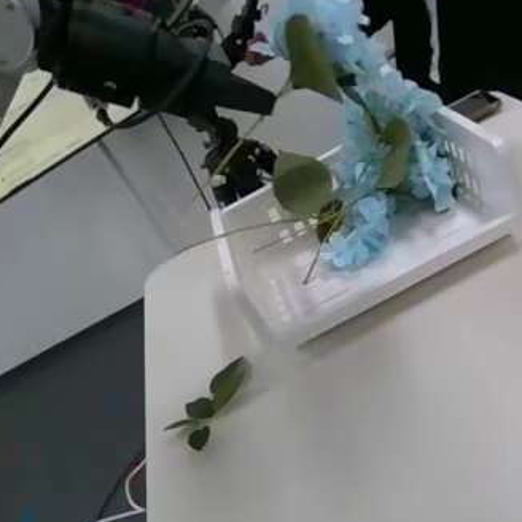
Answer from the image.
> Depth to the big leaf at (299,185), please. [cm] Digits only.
92.8
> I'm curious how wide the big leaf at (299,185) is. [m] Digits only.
0.088
